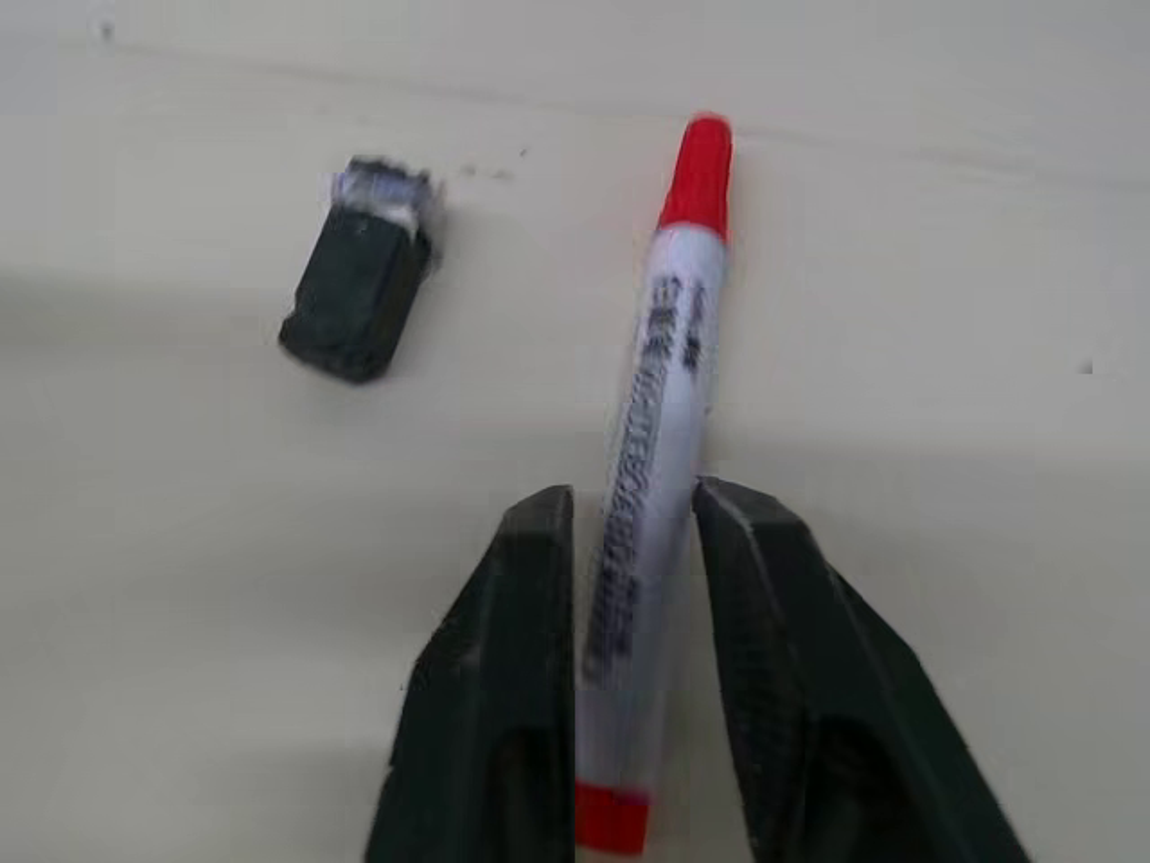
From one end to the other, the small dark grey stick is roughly four centimetres.
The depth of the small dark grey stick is twelve centimetres.
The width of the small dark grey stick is two centimetres.
